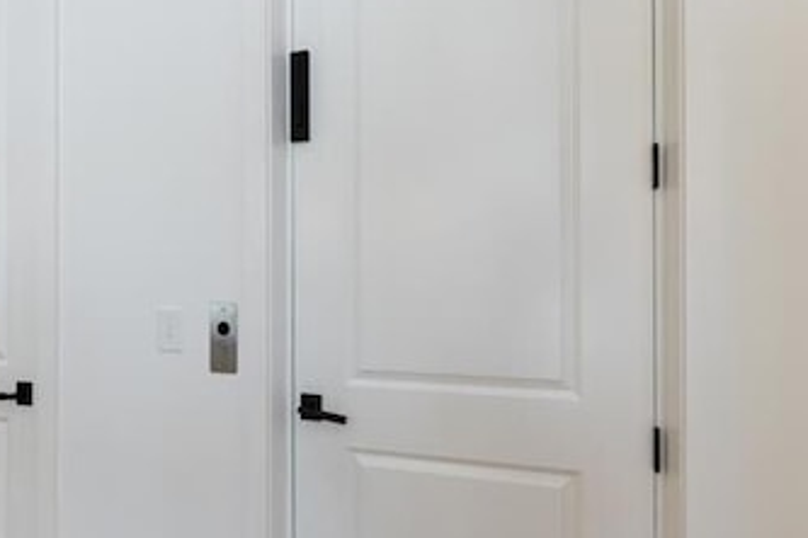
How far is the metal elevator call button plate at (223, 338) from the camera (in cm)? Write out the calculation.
Endpoints: (223, 303), (223, 374)
True size ~ 19.4 cm
Size in pixels = 374 - 303 = 71 px
Focal length ~ 650 px
Depth = focal length * true size / size in pixels = 650 * 19.4 / 71 = 177.6 cm
